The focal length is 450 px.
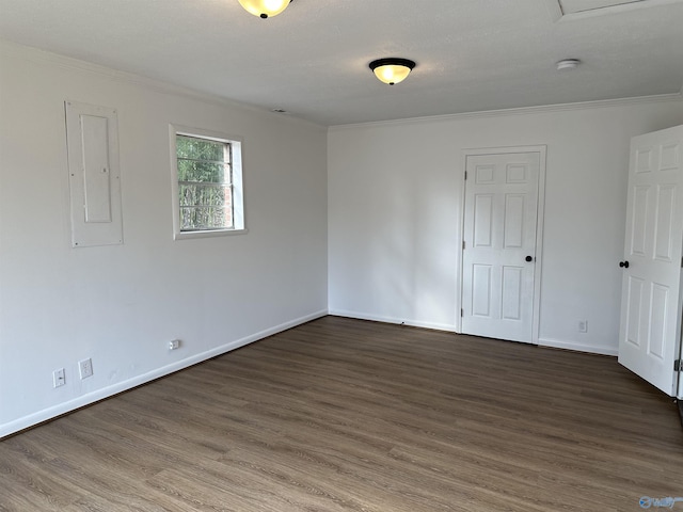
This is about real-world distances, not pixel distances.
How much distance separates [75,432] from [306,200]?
11.8ft

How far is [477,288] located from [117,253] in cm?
373

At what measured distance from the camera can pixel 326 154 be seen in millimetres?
6070

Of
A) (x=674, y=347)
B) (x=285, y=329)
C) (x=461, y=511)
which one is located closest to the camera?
(x=461, y=511)

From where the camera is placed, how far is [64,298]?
3232 mm

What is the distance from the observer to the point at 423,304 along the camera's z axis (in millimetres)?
5621

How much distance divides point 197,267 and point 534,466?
10.4ft

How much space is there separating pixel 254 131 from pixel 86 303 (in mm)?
2440

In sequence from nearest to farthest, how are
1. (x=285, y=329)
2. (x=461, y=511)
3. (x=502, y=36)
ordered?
(x=461, y=511) → (x=502, y=36) → (x=285, y=329)

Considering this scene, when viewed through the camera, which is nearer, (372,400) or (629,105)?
(372,400)

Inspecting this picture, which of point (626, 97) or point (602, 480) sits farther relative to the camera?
point (626, 97)

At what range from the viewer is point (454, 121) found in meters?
5.19

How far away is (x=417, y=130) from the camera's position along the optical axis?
5.42 meters

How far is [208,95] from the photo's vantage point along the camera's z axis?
420 cm

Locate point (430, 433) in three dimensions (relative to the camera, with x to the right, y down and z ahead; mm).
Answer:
(591, 1178, 3010)

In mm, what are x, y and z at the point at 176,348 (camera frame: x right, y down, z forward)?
(-1500, 840, 4129)

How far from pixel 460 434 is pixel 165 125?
338 centimetres

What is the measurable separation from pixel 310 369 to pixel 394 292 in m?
1.94

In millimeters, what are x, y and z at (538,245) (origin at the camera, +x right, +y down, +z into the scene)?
(2101, -108, 4844)

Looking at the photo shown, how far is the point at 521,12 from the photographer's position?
2420 millimetres

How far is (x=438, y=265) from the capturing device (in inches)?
215

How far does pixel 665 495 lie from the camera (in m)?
2.34
